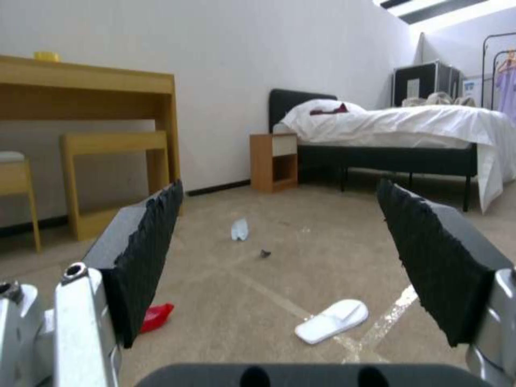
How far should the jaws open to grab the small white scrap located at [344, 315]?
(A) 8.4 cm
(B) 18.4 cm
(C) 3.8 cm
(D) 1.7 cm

A

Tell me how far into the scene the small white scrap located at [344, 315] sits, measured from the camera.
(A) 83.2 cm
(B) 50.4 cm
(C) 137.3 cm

A

